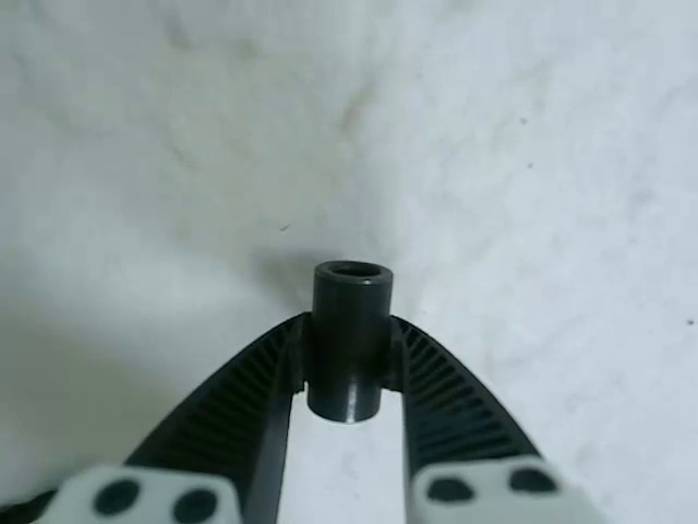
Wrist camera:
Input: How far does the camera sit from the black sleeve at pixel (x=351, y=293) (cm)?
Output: 11.5 cm or so.
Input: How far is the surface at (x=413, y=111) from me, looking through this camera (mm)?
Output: I'd estimate 124 mm.
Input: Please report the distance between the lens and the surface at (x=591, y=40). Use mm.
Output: I'd say 119 mm.
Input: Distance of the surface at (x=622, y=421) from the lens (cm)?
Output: Somewhere near 15.8 cm.
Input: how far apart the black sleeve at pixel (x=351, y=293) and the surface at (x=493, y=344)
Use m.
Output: Roughly 0.056 m in a straight line.
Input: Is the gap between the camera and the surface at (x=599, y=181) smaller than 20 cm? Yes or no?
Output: Yes
